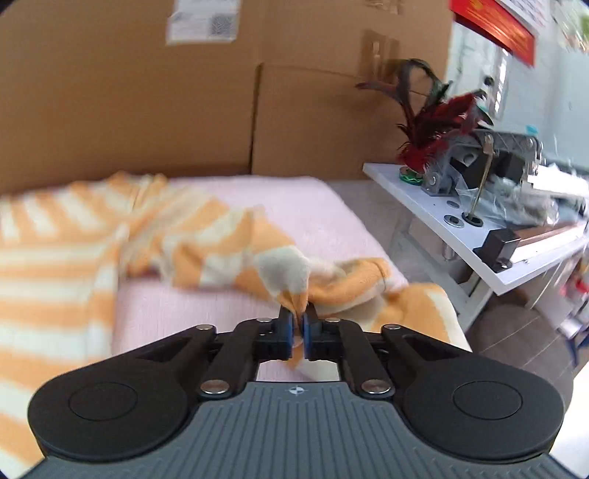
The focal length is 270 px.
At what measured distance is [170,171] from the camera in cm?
33.2

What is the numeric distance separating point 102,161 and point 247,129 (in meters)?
0.205

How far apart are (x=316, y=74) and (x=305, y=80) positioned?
0.017m

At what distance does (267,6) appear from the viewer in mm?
241

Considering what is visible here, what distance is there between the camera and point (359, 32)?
29.4 centimetres

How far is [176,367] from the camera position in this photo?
0.062 m

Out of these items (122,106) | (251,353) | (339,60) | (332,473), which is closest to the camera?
(332,473)

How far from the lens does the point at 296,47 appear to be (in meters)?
0.284

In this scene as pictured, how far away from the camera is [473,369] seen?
0.184 feet

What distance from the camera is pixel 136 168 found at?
31.3 centimetres

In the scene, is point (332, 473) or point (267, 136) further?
point (267, 136)

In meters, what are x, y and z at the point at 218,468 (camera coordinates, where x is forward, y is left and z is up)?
(0.033, 0.014, -0.038)

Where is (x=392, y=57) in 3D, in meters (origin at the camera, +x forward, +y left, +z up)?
(0.330, -0.142, 0.275)

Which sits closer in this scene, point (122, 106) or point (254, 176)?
point (122, 106)

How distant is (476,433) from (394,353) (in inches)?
1.62

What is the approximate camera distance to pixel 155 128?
0.290 metres

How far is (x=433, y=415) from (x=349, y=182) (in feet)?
1.342

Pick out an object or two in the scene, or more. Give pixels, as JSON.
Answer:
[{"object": "white side table", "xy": [434, 206]}, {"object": "pink towel", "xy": [312, 209]}, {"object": "shirt", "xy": [66, 236]}]
